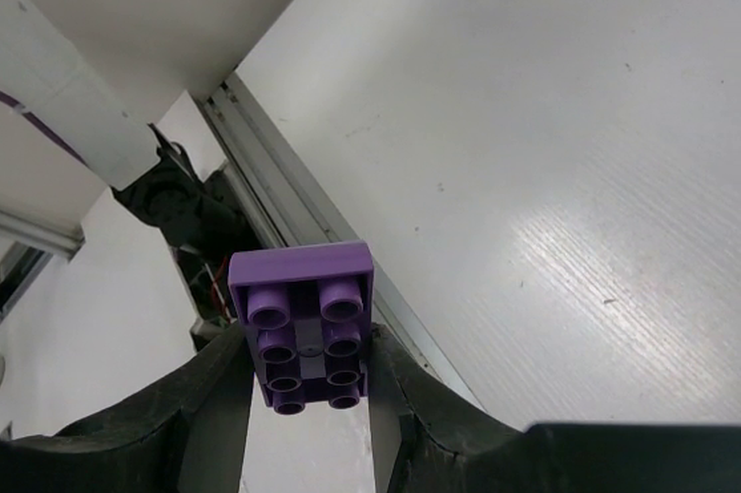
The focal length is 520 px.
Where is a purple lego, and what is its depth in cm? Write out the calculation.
Position in the image: (302, 298)
Endpoints: (246, 335), (370, 323)
Size in the image = sqrt((370 - 246)^2 + (335 - 323)^2) = 125 px
True size ≈ 3.0 cm
Depth = focal length * true size / size in the image = 520 * 3.0 / 125 = 12.5 cm
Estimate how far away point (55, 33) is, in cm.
36.7
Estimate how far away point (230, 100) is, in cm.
69.8
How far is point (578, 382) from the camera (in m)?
0.330
